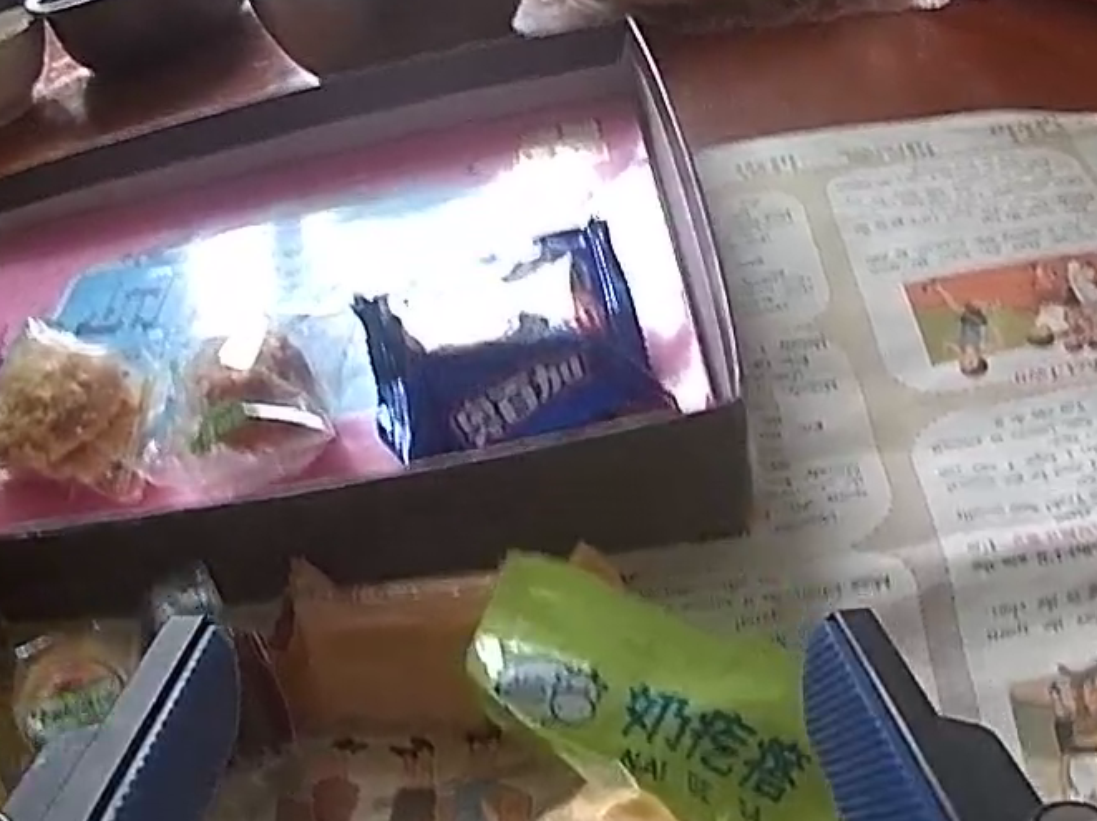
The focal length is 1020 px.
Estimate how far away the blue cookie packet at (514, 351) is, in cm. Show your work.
True size ≈ 6.7 cm
Endpoints: (377, 395), (637, 313)
Size in pixels = sqrt((637 - 377)^2 + (395 - 313)^2) = 273 px
Depth = focal length * true size / size in pixels = 1020 * 6.7 / 273 = 25.0 cm
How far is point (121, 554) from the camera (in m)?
0.223
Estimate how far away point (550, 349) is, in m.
0.240
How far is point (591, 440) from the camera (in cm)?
20.4
